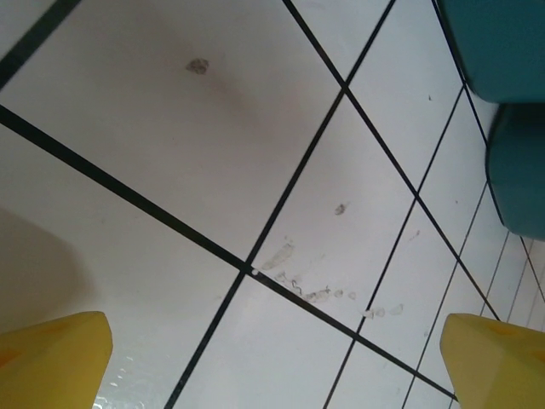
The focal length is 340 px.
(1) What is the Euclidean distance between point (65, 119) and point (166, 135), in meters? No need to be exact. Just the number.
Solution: 0.03
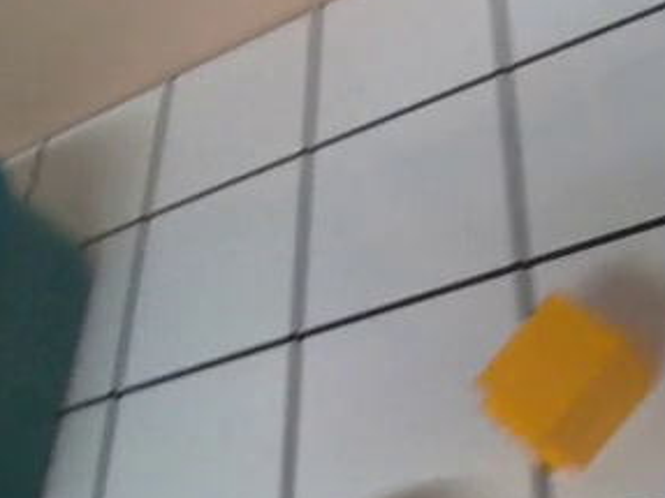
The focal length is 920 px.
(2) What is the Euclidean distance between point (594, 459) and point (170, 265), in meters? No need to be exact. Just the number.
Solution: 0.24
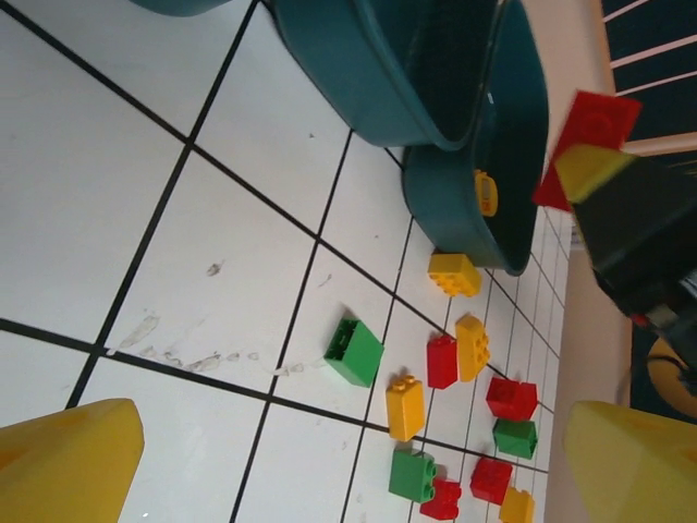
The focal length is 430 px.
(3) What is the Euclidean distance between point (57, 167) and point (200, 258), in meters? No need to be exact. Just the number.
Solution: 0.07
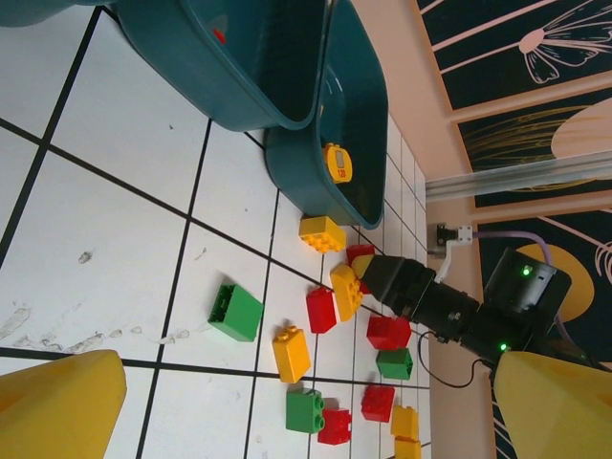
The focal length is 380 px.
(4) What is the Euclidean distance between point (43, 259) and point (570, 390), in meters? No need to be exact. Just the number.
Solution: 0.21
